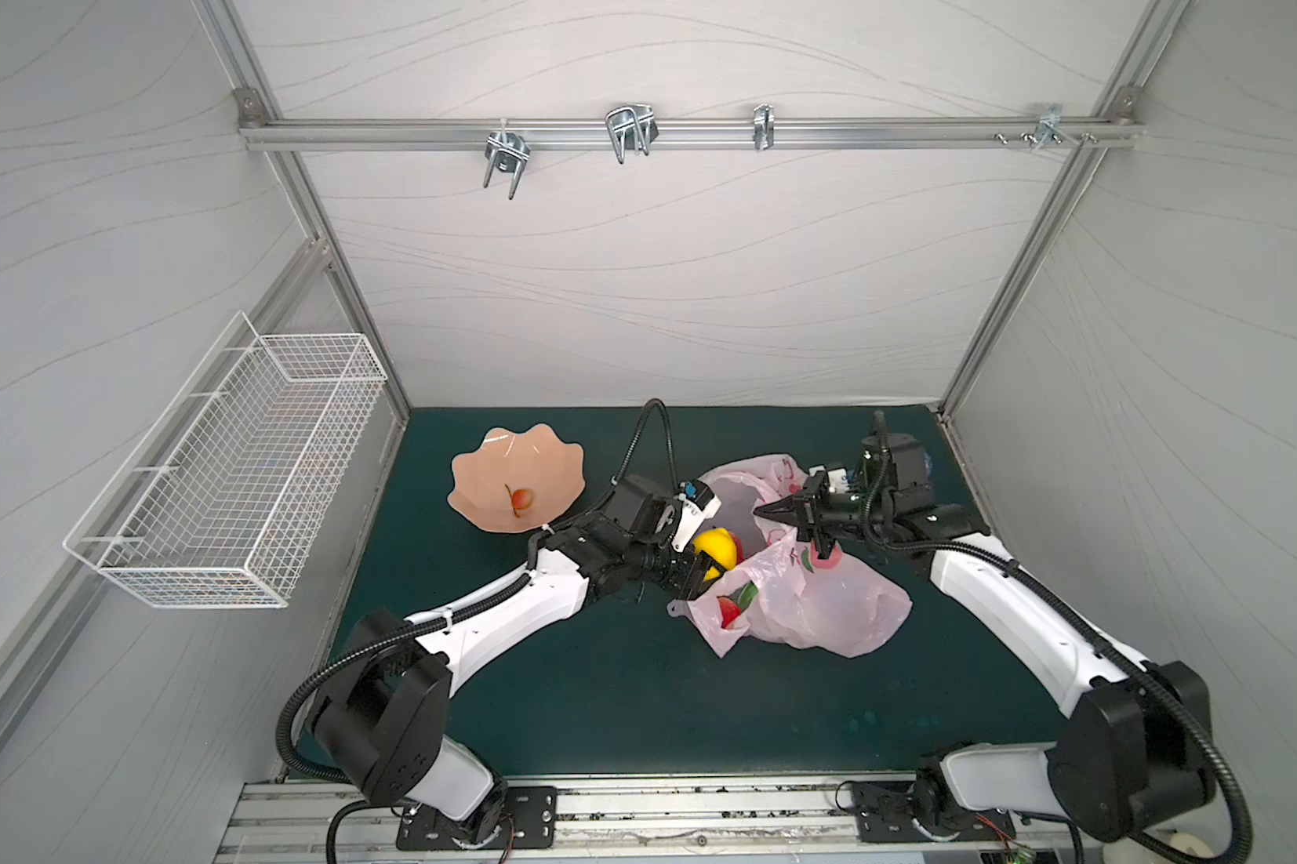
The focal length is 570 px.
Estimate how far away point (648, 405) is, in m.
0.685
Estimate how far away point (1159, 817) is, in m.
0.424
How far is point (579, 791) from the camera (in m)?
0.785
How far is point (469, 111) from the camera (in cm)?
82.5
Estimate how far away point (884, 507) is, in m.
0.650
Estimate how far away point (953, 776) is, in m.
0.639
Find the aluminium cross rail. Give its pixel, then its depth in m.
(256, 132), 0.788 m
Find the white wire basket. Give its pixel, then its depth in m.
(216, 511), 0.685 m
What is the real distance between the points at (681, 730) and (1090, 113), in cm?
108.6
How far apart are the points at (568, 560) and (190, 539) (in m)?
0.443
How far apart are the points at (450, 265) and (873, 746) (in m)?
1.029
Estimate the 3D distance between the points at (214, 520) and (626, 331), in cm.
72.2
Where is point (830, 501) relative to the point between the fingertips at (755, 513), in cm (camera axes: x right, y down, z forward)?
8.1, -2.3, -7.6
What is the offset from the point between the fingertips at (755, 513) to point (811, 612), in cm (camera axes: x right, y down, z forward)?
6.5, 12.6, -4.5
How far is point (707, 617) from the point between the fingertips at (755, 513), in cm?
15.9
